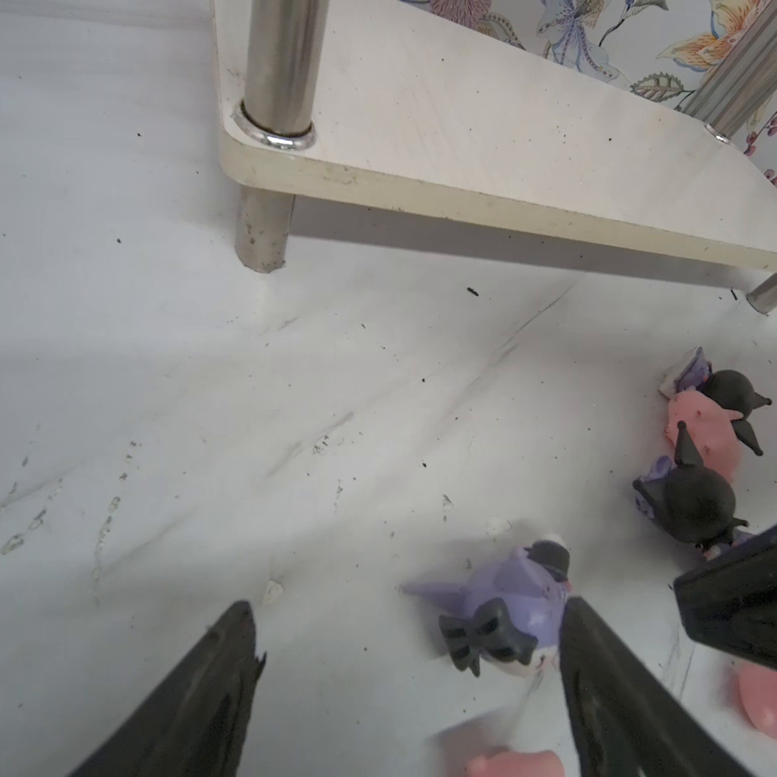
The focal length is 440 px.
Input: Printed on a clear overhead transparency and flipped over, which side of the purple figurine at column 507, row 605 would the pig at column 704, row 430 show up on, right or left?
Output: Left.
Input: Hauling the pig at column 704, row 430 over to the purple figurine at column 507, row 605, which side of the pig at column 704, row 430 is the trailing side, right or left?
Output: Right.
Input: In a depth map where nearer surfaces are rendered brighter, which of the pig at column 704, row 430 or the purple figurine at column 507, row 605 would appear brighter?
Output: The purple figurine.
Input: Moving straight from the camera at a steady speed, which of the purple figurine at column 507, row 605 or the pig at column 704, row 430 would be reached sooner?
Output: The purple figurine.
